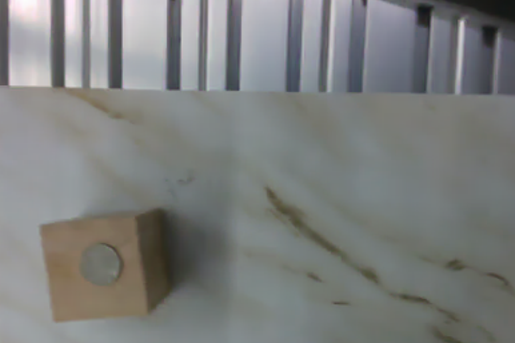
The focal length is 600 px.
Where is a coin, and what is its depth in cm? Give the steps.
Position in the image: (100, 263)
Edges: (80, 264), (122, 264)
Apparent size = 122 - 80 = 42 px
Physical size ≈ 2.5 cm
Distance = focal length × physical size / apparent size = 600 × 2.5 / 42 = 35.7 cm
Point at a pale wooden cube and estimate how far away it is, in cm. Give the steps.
Position in the image: (142, 272)
Edges: (47, 273), (168, 259)
Apparent size = √((168 - 47)² + (273 - 259)²) = 122 px
Physical size ≈ 7.7 cm
Distance = focal length × physical size / apparent size = 600 × 7.7 / 122 = 37.9 cm
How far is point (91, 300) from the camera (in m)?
0.357
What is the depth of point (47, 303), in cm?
42.5
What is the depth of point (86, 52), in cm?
40.9
